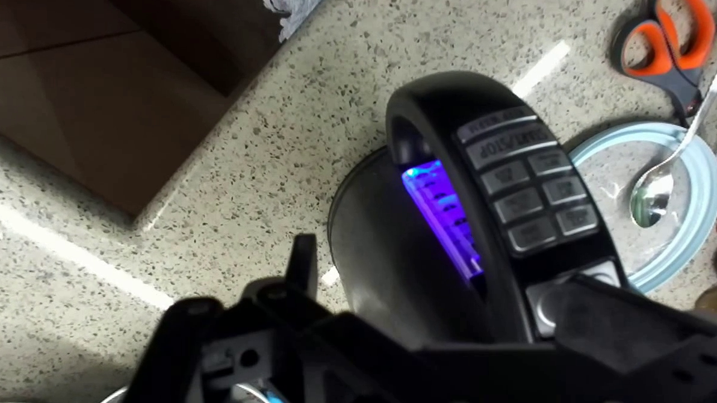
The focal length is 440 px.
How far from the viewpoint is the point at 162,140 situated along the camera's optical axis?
1.887 feet

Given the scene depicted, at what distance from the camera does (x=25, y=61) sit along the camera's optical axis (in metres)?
0.476

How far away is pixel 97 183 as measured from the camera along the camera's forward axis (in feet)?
1.273

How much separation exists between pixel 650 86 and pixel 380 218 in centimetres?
26.5

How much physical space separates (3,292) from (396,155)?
0.319m

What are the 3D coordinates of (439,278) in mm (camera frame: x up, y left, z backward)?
(-37, -39, -215)

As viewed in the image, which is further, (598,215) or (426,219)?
(426,219)

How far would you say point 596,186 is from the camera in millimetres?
396

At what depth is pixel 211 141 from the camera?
12.79 inches

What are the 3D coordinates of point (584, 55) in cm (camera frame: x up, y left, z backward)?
(11.3, -17.5, -34.6)

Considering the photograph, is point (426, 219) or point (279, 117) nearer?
point (426, 219)

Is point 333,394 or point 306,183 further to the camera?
point 306,183

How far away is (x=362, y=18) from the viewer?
30.7 cm

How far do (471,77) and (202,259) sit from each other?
0.261m

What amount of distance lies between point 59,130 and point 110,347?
208 millimetres

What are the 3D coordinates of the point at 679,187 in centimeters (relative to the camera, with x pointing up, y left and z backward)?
(1.2, -29.8, -41.2)

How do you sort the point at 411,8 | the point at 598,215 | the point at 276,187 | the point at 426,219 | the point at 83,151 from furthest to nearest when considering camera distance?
the point at 83,151
the point at 276,187
the point at 411,8
the point at 426,219
the point at 598,215

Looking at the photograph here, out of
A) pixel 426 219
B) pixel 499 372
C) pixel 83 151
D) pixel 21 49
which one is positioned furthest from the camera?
pixel 21 49

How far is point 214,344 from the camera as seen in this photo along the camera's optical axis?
97mm

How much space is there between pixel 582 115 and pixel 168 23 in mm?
948

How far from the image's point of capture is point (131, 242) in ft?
1.123

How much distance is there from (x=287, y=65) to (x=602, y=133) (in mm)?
260

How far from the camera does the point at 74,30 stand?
0.658 m
